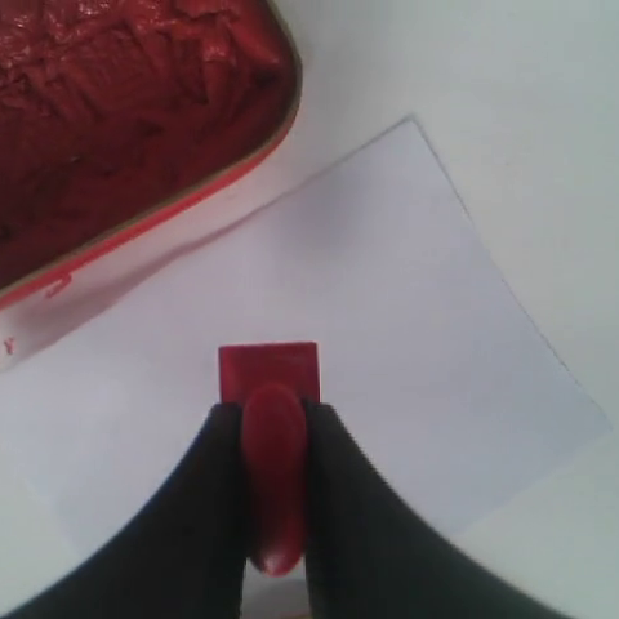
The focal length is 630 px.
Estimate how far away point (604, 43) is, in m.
0.191
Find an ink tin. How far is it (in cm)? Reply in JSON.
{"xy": [47, 129], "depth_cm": 17.9}
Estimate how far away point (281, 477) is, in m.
0.104
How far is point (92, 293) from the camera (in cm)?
18.3
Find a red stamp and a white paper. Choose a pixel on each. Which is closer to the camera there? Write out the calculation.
Red stamp: at (267, 374), depth: about 12.5 cm
White paper: at (393, 297), depth: about 18.4 cm
Depths: 12.5 < 18.4
Closer to the camera: red stamp
